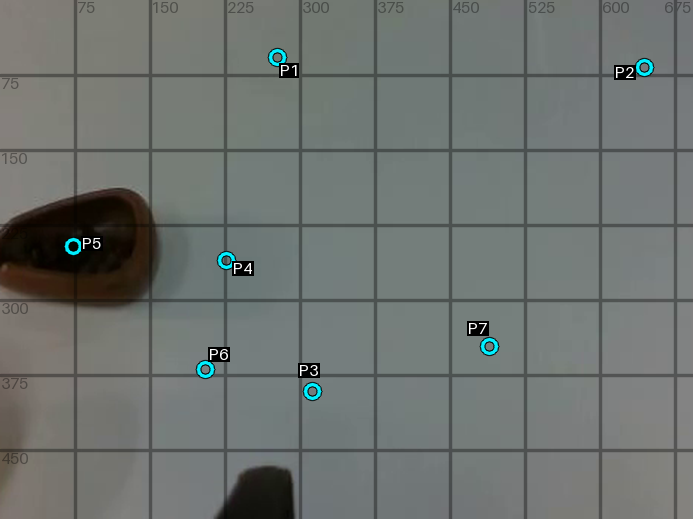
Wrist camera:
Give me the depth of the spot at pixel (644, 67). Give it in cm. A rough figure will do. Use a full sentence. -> From where the picture was taken, the spot at pixel (644, 67) is about 62 cm away.
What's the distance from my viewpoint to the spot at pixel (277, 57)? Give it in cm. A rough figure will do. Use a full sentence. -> From the look of it, the spot at pixel (277, 57) is 64 cm from the camera.
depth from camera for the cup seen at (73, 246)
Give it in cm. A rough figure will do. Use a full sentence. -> The cup seen at (73, 246) is at a depth of 50 cm.
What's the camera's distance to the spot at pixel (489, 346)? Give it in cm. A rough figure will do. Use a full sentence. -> The distance between the lens and the spot at pixel (489, 346) is 47 cm.
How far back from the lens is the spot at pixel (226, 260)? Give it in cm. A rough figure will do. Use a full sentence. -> In camera coordinates, the spot at pixel (226, 260) has a depth of 52 cm.
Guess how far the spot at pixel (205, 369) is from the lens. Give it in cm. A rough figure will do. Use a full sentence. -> In this image, the depth of the spot at pixel (205, 369) is roughly 47 cm.
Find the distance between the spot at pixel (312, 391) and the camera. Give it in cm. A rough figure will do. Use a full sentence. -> Along the camera's viewing axis, the spot at pixel (312, 391) is 46 cm out.
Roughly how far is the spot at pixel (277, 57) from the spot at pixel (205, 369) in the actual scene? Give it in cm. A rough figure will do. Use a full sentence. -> The 3D distance between the spot at pixel (277, 57) and the spot at pixel (205, 369) comes to 27 cm.
